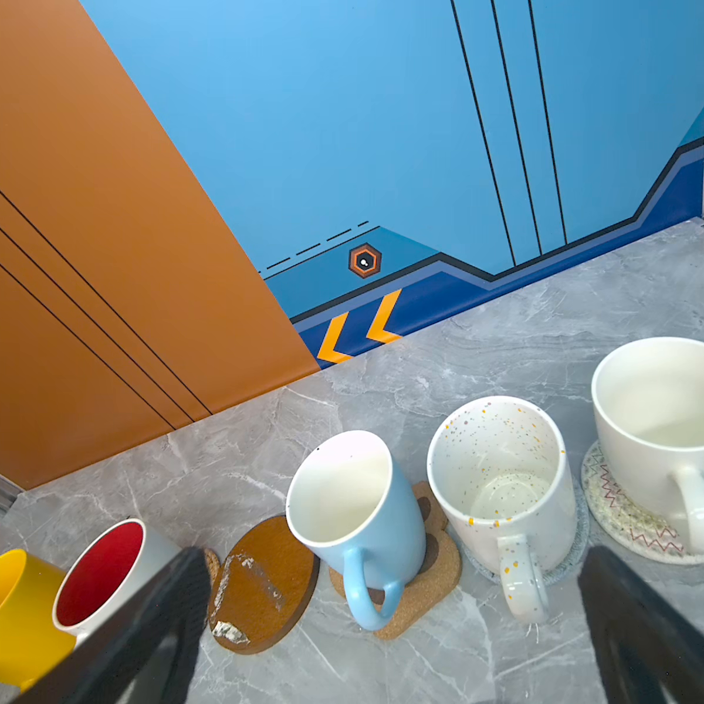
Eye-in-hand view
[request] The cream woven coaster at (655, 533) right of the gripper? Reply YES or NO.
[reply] YES
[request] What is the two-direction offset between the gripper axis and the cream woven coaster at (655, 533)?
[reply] right 0.181 meters, then down 0.149 meters
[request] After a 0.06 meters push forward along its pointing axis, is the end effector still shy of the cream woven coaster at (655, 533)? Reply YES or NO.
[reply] YES
